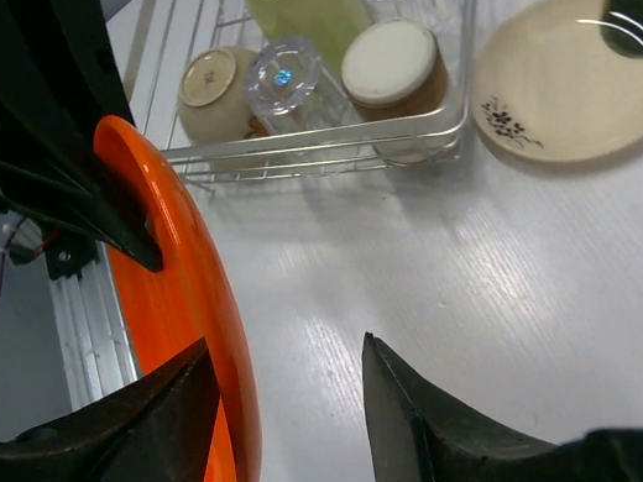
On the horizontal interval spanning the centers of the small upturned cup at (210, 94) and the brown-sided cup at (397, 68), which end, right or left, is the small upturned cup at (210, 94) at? Left
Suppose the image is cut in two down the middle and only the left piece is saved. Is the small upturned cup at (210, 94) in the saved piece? Yes
